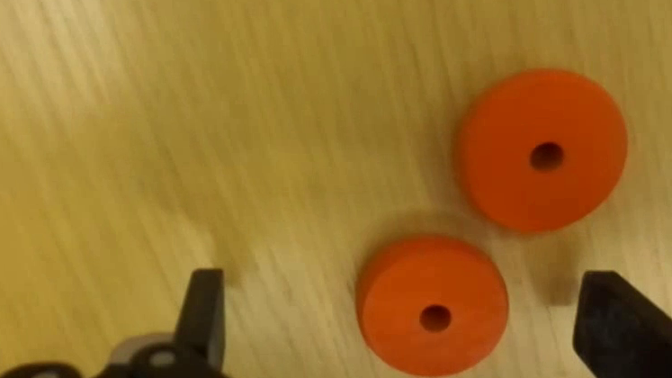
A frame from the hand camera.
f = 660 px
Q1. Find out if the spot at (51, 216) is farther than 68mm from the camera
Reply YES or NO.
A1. YES

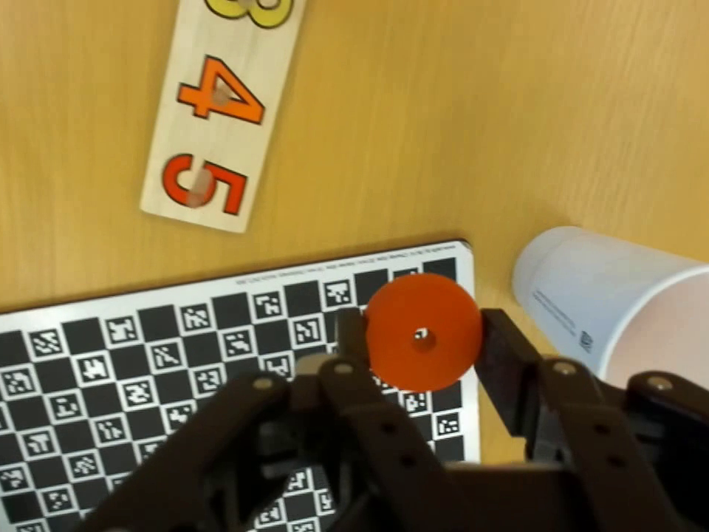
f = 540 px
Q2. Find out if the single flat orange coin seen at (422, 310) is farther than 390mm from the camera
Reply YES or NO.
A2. NO

